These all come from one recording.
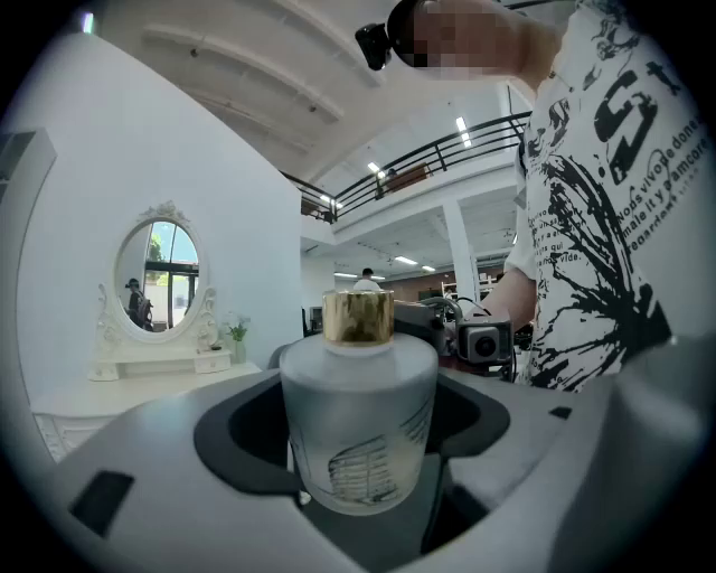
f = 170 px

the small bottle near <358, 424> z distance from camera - 0.061 metres.
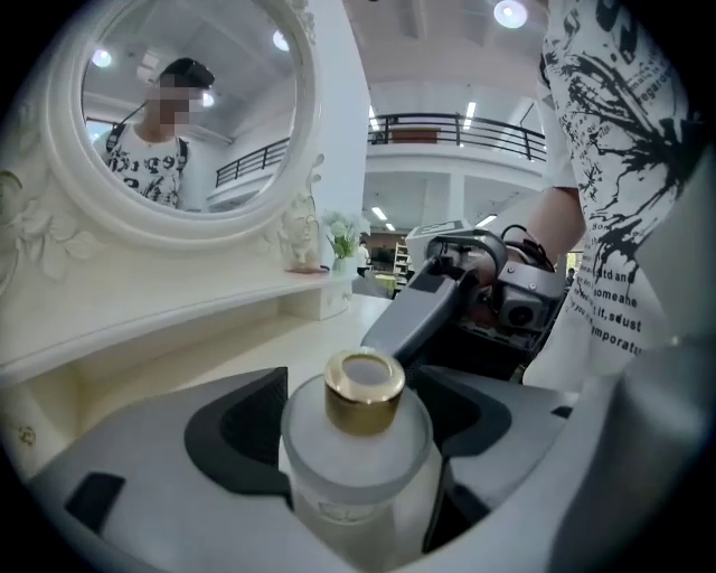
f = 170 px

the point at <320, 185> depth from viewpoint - 0.456 metres.
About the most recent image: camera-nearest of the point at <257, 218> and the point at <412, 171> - The point at <257, 218>.
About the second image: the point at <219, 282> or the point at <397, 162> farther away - The point at <397, 162>.
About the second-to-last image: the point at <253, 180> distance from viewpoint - 1.024 metres.
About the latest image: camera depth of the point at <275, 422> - 0.076 metres.
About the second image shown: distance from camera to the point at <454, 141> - 2.400 metres.
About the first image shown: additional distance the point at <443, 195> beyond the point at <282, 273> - 1.213 metres.
